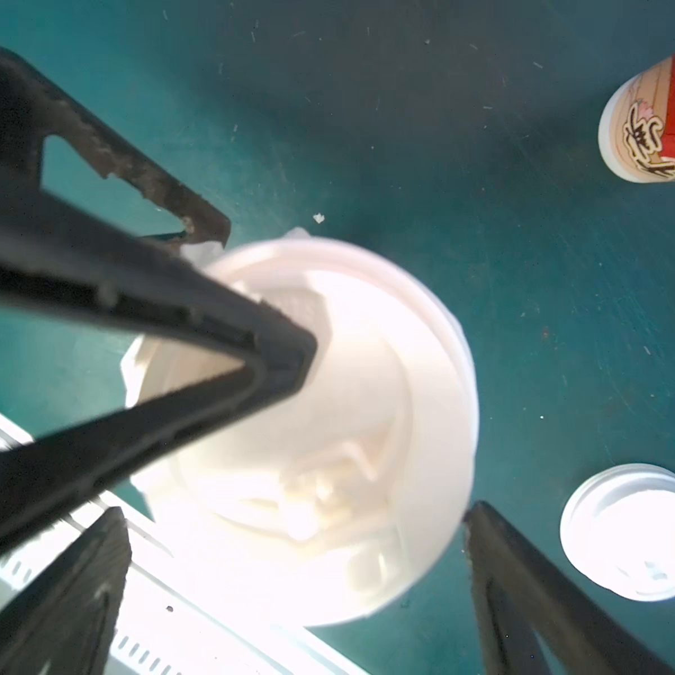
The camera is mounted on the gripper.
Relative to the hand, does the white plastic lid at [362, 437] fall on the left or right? right
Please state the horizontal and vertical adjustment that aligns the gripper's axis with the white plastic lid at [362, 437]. right by 1.8 cm; up by 2.3 cm
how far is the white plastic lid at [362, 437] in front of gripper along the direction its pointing roughly 0.9 cm
